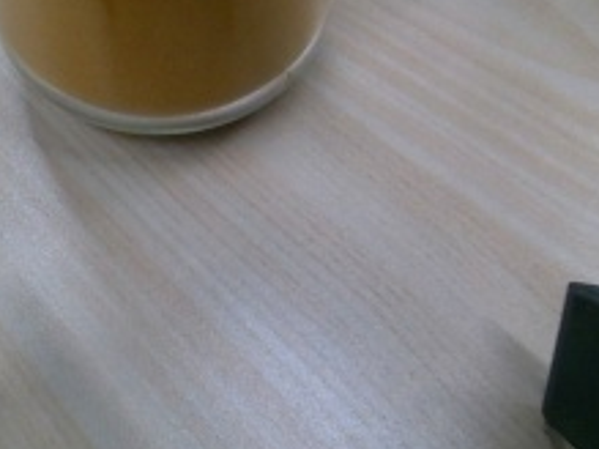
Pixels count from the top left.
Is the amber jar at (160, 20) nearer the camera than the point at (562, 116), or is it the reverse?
amber jar at (160, 20)
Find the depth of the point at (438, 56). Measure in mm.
192
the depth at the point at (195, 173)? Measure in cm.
15.7
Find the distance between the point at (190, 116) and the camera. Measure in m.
0.154
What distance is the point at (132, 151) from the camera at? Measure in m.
0.158
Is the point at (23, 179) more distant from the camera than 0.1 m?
Yes
